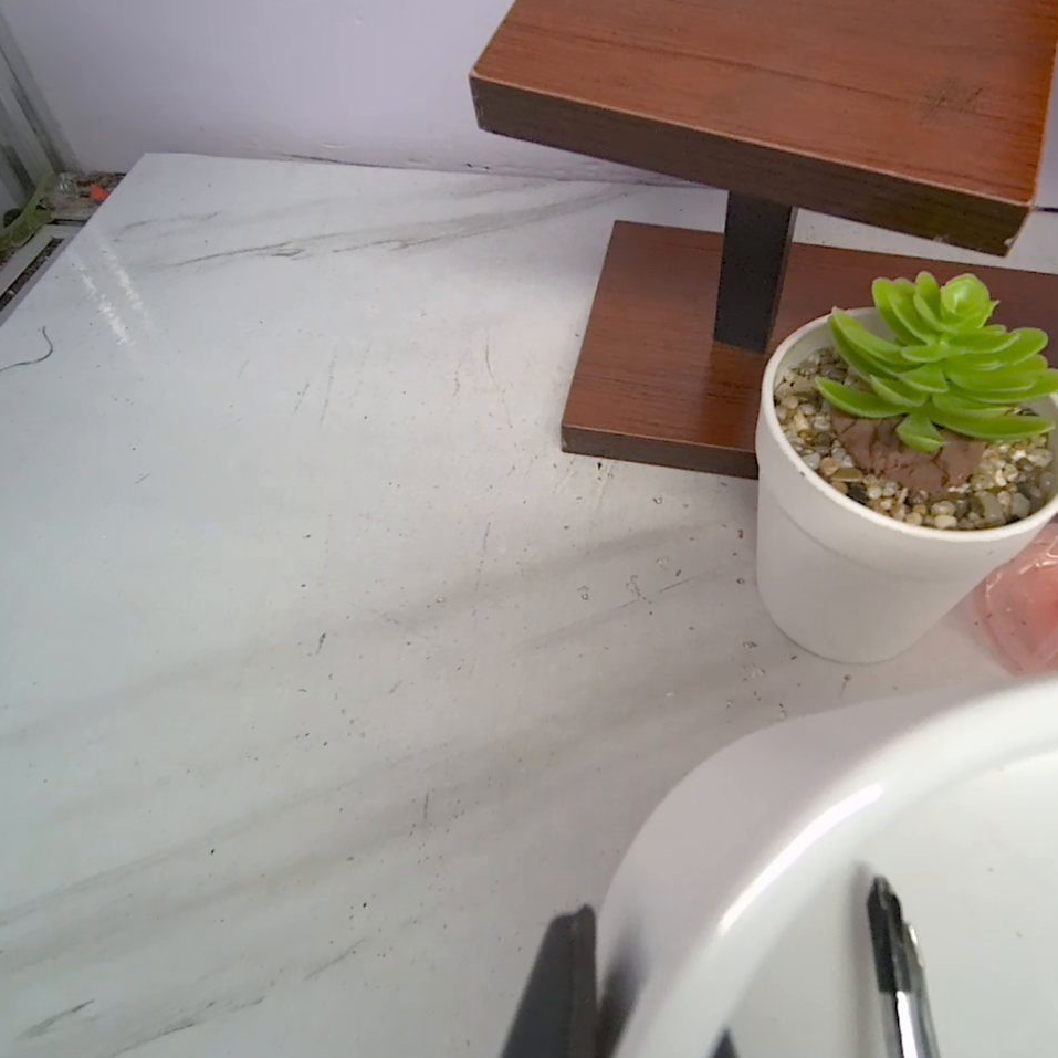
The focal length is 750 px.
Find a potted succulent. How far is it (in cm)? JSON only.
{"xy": [915, 426], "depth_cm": 21.2}
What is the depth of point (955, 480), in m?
0.22
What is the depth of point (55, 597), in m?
0.28
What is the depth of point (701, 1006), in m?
0.06
